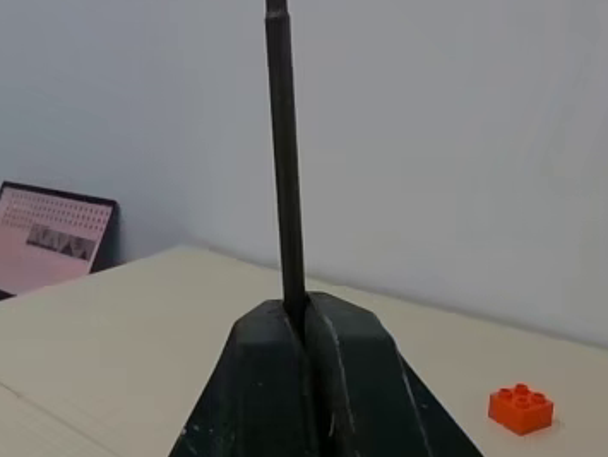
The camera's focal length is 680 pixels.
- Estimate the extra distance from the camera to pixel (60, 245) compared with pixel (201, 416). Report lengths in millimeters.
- 1015 millimeters
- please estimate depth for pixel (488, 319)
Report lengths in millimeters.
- 704 millimeters
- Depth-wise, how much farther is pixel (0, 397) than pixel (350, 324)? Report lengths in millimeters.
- 448 millimeters
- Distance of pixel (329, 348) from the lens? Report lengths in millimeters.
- 80 millimeters
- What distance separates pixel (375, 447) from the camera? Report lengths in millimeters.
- 65 millimeters
